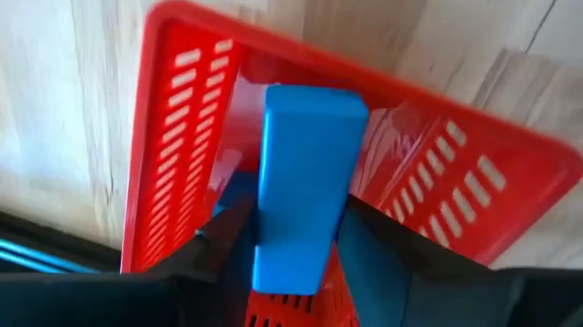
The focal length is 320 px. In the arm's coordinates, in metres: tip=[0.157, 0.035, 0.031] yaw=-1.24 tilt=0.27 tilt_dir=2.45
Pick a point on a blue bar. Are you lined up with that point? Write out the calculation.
Blue bar: at (306, 178)
Where the gripper would land: (297, 208)
Gap right in the image ≈ 0.005 m
Gap up in the image ≈ 0.023 m
Image right, in the arm's axes = (cos(yaw), sin(yaw)) = (cos(-1.24), sin(-1.24)) = (0.325, -0.946)
Image up, in the arm's axes = (-sin(yaw), cos(yaw)) = (0.946, 0.325)
Move = gap right · image right + gap up · image up = 0.005 · (0.325, -0.946) + 0.023 · (0.946, 0.325) = (0.023, 0.003) m
Goal = tip + move = (0.157, 0.035) + (0.023, 0.003) = (0.180, 0.038) m
Distance to move = √(0.023² + 0.003²) = 0.023 m
Lined up (within 0.02 m)? 0.023 ≥ 0.02, so no
